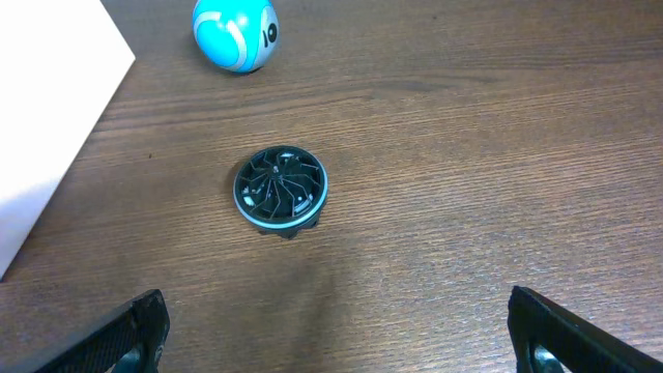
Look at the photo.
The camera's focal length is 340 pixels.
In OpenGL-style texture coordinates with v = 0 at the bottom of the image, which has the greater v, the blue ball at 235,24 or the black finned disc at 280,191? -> the blue ball
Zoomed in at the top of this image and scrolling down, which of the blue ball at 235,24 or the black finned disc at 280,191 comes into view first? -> the blue ball
